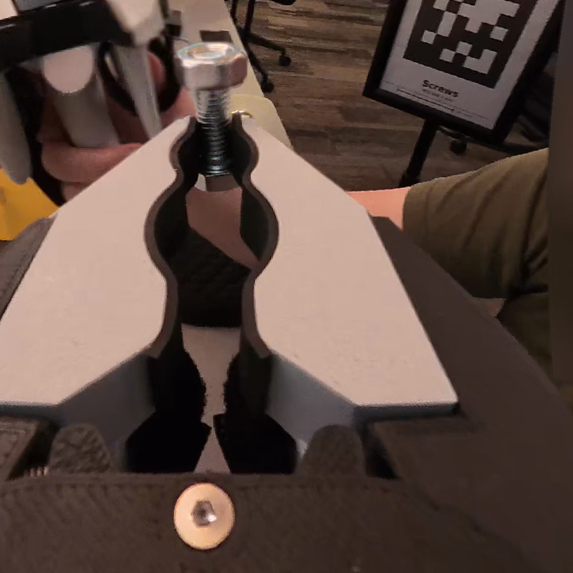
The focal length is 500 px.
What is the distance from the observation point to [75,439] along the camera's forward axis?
63 mm

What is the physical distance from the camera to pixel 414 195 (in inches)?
17.54

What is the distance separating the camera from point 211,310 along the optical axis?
0.471 meters

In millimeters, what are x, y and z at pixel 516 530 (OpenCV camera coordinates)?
(23, 24, 63)

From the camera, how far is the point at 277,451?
389mm

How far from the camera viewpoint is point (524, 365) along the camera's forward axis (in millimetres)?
78

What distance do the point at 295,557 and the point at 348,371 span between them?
0.025 m

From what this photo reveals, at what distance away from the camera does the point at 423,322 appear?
0.266 ft

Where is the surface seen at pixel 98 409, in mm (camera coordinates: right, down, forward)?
(-25, 15, 69)

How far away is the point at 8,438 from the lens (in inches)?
2.47

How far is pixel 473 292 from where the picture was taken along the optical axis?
0.439m

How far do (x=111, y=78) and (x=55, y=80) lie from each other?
0.027 meters

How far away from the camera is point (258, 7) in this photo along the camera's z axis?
10.519ft

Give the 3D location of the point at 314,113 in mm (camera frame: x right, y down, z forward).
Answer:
(135, -830, 2299)
